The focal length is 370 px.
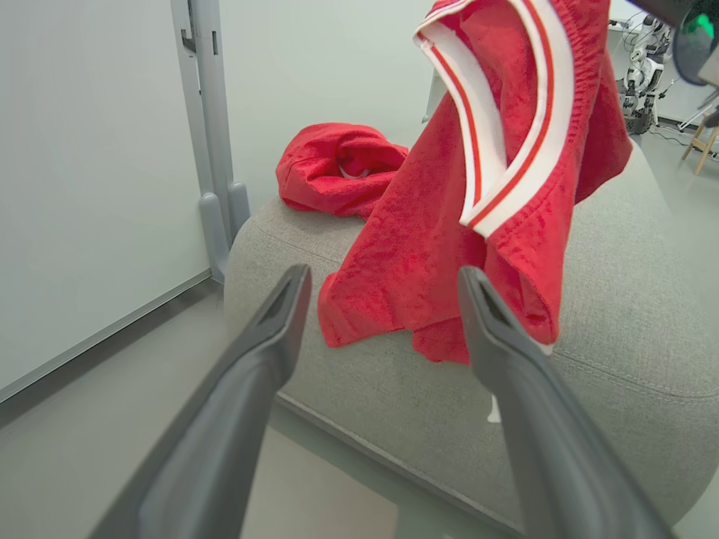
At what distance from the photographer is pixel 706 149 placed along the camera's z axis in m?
1.839

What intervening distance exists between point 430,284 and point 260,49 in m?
0.610

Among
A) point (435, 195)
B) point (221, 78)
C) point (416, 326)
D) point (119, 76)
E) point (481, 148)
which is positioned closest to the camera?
point (481, 148)

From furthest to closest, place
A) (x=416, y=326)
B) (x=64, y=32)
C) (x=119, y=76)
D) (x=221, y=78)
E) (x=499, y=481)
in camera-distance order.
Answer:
(x=221, y=78) → (x=119, y=76) → (x=64, y=32) → (x=499, y=481) → (x=416, y=326)

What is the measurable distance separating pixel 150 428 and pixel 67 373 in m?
0.199

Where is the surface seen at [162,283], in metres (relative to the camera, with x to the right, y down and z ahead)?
(-0.356, 0.024, 0.670)

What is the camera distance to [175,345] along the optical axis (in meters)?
0.683

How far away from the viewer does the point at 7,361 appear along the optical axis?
491 mm

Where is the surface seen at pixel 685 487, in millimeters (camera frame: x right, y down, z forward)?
(279, 188, 290)

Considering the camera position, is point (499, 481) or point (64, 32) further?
point (64, 32)

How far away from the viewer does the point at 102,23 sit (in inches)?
17.26

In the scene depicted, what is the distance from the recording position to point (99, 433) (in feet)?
1.770

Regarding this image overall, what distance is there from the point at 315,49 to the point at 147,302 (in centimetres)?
62.0

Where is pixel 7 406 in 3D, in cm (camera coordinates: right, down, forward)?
(-54.3, 21.2, 55.7)

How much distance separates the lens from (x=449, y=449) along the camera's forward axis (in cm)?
36.9

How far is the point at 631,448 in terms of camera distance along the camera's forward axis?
0.289 meters

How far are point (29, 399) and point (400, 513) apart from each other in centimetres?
59.2

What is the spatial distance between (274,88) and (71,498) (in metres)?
0.737

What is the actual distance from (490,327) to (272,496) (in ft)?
1.712

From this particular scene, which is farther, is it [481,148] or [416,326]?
[416,326]

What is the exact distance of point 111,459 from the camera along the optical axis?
51.3 cm

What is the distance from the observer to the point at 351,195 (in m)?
0.382

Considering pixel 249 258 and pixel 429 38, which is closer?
pixel 429 38
